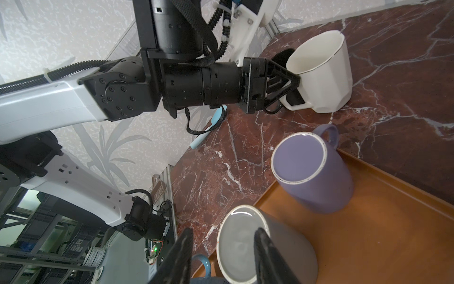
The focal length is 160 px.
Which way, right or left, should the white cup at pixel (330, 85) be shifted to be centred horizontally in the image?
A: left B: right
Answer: A
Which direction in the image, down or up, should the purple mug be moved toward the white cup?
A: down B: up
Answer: B
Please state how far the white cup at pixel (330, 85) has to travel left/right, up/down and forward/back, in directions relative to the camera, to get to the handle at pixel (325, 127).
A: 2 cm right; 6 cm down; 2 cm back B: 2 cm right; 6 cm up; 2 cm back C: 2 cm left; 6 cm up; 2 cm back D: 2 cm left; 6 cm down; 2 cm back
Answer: D
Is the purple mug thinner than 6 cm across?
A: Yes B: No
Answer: B
